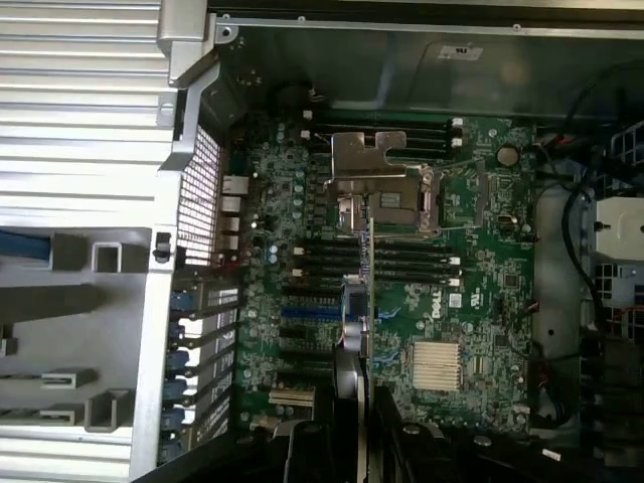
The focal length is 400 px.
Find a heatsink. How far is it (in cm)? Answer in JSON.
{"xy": [435, 364], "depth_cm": 37.5}
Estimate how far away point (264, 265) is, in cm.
39.7
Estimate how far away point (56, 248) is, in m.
0.389
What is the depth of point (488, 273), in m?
0.386
